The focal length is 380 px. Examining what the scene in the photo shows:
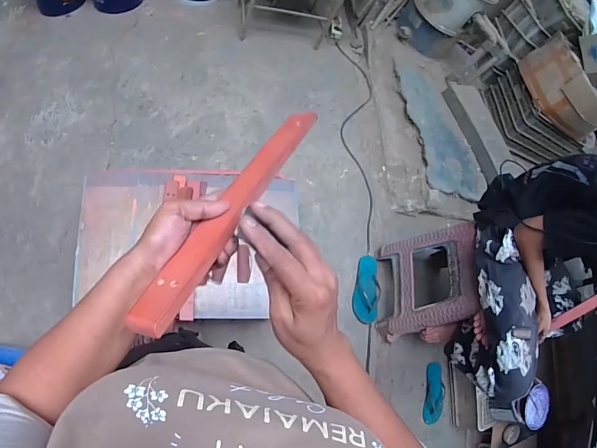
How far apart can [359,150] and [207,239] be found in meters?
1.385

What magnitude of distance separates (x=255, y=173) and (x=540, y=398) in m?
1.482

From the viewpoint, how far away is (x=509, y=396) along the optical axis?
83.7 cm

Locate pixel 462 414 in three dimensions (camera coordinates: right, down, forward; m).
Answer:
(0.742, 0.775, 1.379)

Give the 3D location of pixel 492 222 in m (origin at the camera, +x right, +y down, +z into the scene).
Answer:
(0.532, -0.017, 0.941)

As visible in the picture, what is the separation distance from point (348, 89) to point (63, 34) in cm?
137.1

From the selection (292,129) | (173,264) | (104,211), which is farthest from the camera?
(104,211)

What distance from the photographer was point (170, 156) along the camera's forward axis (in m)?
1.330

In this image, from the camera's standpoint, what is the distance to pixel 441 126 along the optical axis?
1757 mm

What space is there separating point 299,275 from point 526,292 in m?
0.858

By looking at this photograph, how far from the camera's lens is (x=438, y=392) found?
1.400 m

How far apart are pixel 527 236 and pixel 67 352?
991mm

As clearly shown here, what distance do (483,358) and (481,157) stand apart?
3.658 feet

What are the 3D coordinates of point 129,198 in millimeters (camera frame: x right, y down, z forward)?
(-433, -75, 919)

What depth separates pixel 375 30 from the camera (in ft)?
5.894

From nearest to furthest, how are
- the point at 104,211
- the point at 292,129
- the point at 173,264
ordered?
the point at 173,264, the point at 292,129, the point at 104,211

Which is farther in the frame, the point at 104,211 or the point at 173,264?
the point at 104,211

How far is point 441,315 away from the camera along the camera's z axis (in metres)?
1.149

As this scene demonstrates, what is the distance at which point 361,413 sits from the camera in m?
0.325

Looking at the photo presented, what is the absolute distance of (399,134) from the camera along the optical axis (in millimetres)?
1698

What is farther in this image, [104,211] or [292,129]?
[104,211]

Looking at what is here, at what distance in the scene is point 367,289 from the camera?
4.647 ft
